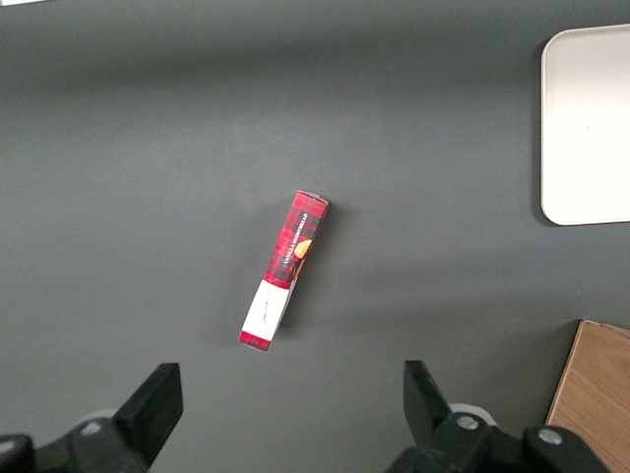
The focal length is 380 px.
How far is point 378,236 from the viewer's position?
0.55 meters

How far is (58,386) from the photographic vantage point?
1.948 ft

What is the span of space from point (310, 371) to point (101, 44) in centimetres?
55.6

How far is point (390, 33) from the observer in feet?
1.69

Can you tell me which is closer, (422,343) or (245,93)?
(245,93)

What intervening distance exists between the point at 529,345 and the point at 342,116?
43.1 cm

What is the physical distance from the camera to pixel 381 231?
1.801 feet

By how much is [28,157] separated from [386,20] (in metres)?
0.54

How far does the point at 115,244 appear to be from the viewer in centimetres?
56.2

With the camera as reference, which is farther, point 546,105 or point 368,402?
point 368,402

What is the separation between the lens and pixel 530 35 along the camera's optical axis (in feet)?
1.68

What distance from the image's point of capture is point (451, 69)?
0.52 m

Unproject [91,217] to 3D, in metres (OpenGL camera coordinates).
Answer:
(-0.334, 0.036, -0.559)

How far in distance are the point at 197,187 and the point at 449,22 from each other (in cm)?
41.5

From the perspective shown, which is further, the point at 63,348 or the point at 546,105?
the point at 63,348

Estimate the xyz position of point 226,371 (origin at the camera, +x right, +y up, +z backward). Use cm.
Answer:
(-13.9, -19.9, -58.2)

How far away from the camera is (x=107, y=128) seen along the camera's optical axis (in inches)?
21.38

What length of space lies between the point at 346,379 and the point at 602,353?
0.35m

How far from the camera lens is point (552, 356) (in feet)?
1.85

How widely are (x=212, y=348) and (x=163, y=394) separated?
48.0 cm

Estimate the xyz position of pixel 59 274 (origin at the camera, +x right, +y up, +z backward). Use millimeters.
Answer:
(-388, -49, -570)
